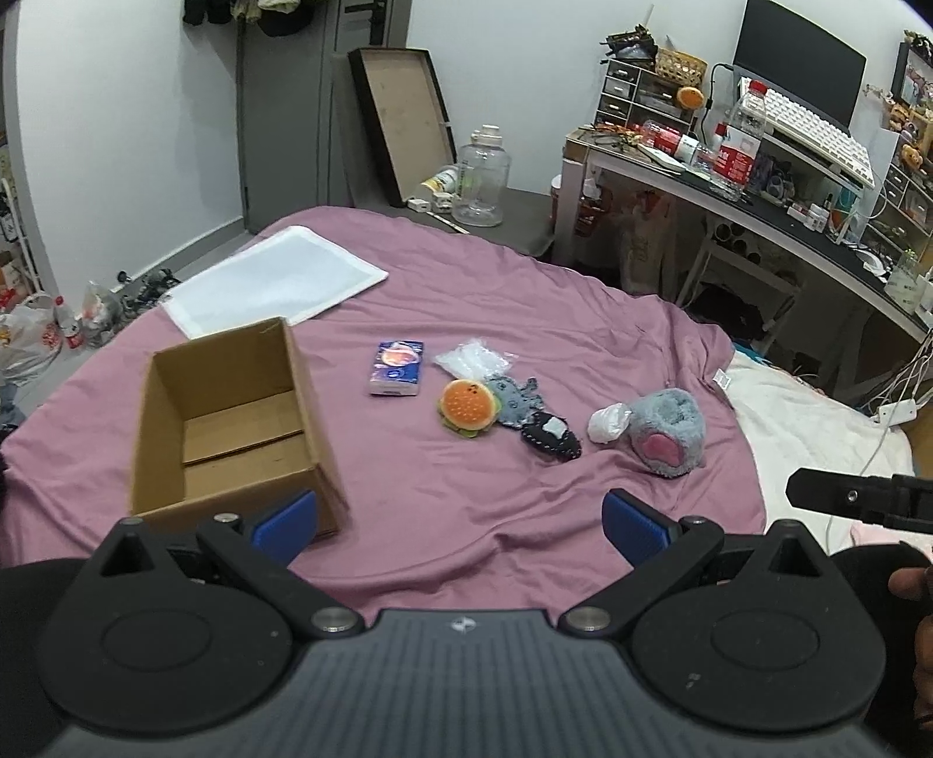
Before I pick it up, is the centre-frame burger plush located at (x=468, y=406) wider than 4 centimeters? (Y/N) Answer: Y
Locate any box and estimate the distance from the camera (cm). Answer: (x=234, y=374), 40.1 centimeters
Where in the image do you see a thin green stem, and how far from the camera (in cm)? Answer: I can't find the thin green stem in this picture.
